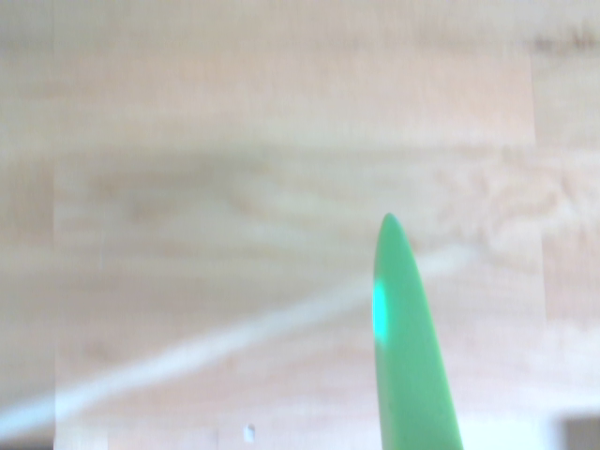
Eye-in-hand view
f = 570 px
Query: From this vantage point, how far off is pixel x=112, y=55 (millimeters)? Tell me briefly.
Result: The distance between the lens and pixel x=112, y=55 is 292 mm.
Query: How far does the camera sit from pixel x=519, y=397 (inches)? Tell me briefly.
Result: Along the camera's viewing axis, pixel x=519, y=397 is 11.5 in out.
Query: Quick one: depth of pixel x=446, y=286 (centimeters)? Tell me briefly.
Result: Pixel x=446, y=286 lies at roughly 29.4 cm from the camera.
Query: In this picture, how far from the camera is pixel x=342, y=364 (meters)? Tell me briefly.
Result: The camera is separated from pixel x=342, y=364 by 0.288 m.
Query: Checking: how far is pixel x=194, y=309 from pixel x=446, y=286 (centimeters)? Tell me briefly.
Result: The distance separating pixel x=194, y=309 and pixel x=446, y=286 is roughly 12.9 cm.
